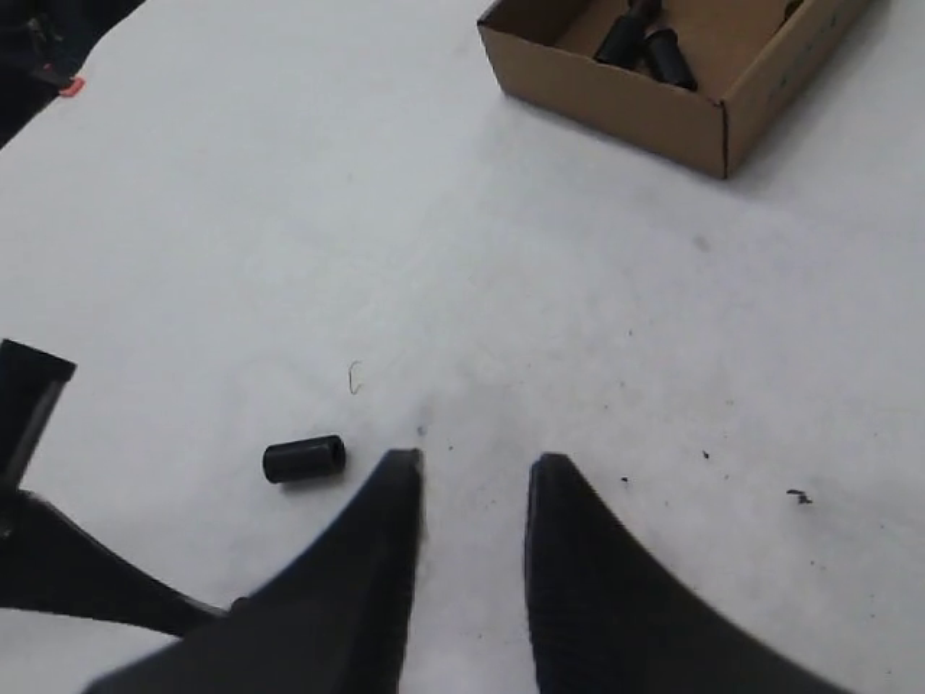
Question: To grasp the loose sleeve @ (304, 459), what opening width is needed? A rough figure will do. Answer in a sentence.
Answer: The breadth of the loose sleeve @ (304, 459) is about 2 cm.

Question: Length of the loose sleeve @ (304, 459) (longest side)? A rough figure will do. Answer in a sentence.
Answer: End to end, the loose sleeve @ (304, 459) spans about 4 cm.

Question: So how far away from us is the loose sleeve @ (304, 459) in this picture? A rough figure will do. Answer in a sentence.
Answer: The camera's distance to the loose sleeve @ (304, 459) comes out to 33 cm.

